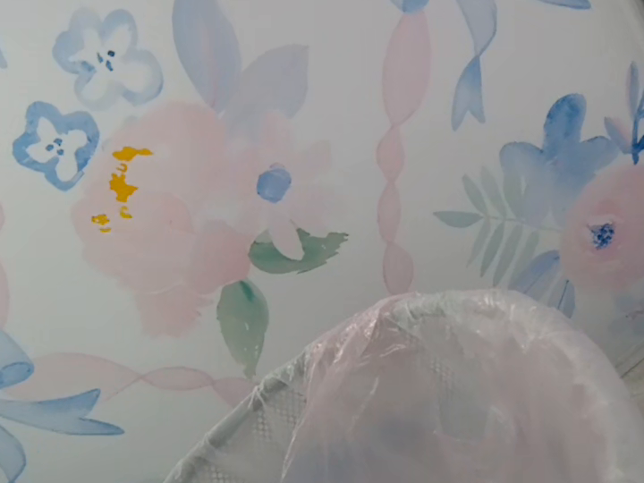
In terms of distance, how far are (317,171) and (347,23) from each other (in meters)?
0.115

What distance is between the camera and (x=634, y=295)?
1.960 feet

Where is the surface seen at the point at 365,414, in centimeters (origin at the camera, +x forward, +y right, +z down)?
(30.7, 2.3, 8.4)

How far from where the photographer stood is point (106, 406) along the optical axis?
1.838 feet

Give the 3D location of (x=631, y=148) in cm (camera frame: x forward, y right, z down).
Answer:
(55.6, 30.1, -8.4)

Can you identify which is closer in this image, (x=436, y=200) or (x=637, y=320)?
(x=436, y=200)

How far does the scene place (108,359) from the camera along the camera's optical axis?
54.7cm

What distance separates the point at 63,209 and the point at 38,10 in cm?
13.7

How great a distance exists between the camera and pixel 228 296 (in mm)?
546

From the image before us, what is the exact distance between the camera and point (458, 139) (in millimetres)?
539

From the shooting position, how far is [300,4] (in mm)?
496

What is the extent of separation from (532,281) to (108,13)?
16.78 inches

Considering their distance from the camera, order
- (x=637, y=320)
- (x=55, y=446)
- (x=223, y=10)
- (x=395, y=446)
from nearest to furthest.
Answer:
(x=395, y=446) → (x=223, y=10) → (x=55, y=446) → (x=637, y=320)

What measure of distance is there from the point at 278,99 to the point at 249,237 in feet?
0.366

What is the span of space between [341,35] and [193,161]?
155mm

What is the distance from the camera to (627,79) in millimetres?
540

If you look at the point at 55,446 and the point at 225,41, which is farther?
the point at 55,446

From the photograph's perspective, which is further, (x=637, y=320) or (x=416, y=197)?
(x=637, y=320)

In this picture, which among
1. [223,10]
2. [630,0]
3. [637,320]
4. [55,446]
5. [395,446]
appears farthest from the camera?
[637,320]

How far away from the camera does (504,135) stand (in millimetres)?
542

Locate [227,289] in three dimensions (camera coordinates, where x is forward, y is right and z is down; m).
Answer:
(0.543, -0.081, 0.041)

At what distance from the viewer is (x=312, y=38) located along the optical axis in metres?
0.503

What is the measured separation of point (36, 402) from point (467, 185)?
16.63 inches
